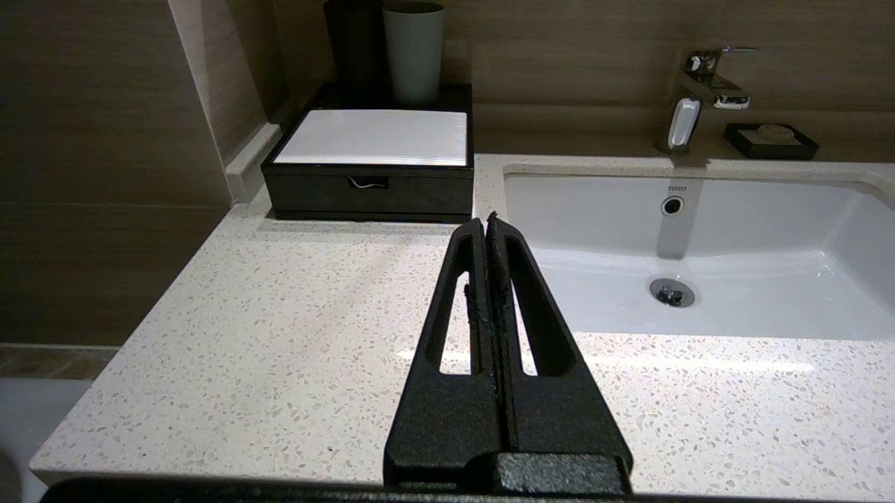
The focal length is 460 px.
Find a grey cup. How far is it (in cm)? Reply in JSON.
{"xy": [413, 53], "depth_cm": 54.7}
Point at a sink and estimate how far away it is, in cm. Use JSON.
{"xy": [699, 265], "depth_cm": 65.9}
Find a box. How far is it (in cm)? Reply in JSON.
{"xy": [370, 189], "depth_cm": 46.6}
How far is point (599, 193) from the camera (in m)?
0.62
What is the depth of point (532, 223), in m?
0.65
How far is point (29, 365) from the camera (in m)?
0.68
